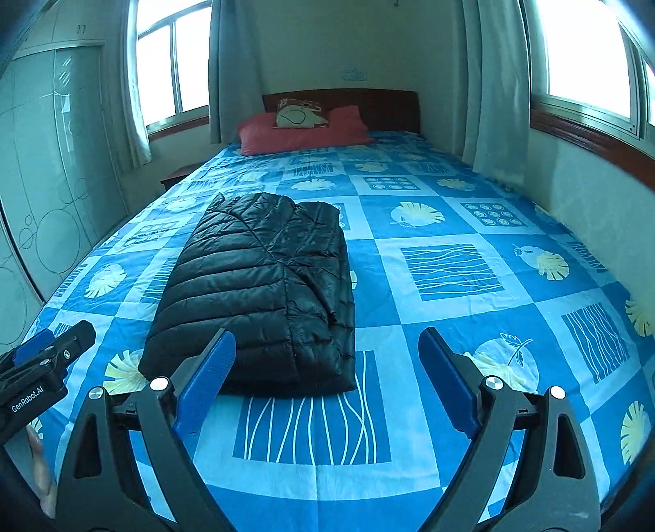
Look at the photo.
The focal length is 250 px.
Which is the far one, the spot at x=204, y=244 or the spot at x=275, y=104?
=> the spot at x=275, y=104
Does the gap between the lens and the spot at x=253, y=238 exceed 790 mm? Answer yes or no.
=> no
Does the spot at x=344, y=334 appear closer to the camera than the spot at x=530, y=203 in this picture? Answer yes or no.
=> yes
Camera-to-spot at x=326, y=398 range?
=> 242 mm
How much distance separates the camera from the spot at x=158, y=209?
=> 748 mm
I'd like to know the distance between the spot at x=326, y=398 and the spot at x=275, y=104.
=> 1873 mm
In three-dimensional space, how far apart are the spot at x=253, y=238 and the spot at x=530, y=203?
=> 824 mm
